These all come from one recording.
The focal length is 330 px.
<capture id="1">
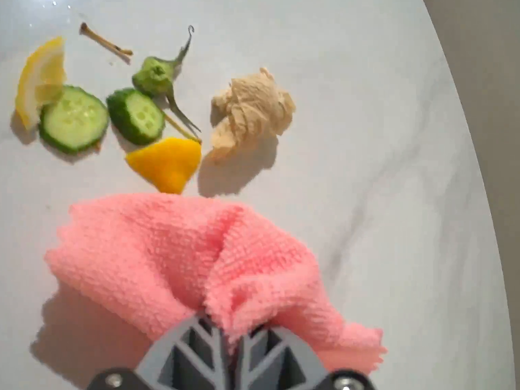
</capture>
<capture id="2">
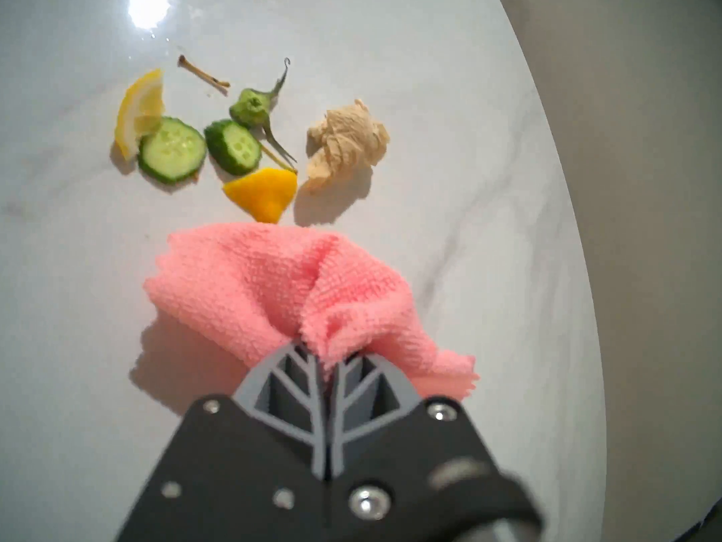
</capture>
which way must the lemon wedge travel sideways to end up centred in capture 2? right
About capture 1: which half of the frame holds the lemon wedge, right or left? left
